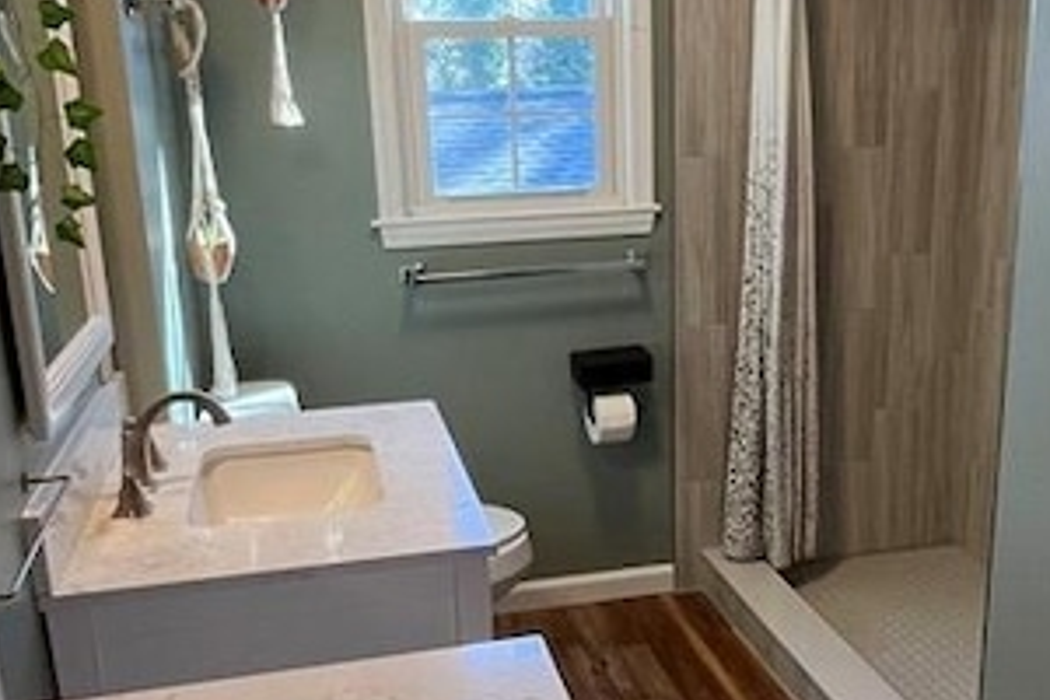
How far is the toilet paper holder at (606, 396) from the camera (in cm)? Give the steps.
Opposite edges: (611, 346), (611, 447)
True size ≈ 29.0 cm
Apparent size = 447 - 346 = 101 px
Focal length ≈ 1180 px
Depth = focal length * true size / apparent size = 1180 * 29.0 / 101 = 338.8 cm
